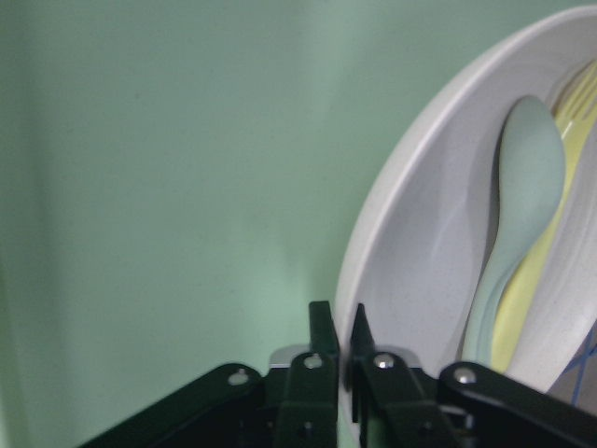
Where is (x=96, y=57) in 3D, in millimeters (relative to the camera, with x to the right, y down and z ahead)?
(-64, -50, 133)

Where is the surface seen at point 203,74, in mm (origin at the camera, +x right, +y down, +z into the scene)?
(-35, -51, 151)

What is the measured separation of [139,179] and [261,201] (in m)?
0.047

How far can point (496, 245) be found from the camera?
0.631 ft

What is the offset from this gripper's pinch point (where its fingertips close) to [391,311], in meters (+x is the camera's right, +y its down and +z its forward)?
(0.023, -0.003, 0.016)

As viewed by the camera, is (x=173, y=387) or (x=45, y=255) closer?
(x=45, y=255)

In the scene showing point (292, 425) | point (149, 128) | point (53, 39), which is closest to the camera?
point (292, 425)

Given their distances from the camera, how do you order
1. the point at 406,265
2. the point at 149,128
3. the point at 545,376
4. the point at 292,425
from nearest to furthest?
1. the point at 292,425
2. the point at 149,128
3. the point at 406,265
4. the point at 545,376

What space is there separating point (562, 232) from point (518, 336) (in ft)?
0.200

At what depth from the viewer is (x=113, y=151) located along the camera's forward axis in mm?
142

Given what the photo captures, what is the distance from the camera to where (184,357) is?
0.171 m

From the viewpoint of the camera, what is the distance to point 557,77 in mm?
170

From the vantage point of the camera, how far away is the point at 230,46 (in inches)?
6.05

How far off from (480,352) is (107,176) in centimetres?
18.1

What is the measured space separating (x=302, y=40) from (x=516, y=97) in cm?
8.4

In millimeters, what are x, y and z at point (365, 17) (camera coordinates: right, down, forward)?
(25, -85, 181)

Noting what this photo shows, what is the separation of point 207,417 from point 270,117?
0.365ft

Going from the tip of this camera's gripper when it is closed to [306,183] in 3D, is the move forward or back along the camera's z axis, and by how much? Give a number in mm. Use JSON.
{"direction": "forward", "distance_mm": 25}

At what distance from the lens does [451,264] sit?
186 millimetres

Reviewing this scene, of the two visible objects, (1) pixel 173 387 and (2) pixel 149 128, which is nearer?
(2) pixel 149 128

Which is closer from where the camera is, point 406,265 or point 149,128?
point 149,128

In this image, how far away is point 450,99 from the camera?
126mm

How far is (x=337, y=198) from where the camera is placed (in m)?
0.193

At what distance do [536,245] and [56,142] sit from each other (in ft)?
0.656

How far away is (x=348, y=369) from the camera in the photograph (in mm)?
132

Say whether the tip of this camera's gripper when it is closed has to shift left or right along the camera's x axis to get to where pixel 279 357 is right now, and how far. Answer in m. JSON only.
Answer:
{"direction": "left", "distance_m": 0.019}

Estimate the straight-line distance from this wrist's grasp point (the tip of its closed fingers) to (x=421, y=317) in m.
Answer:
0.047
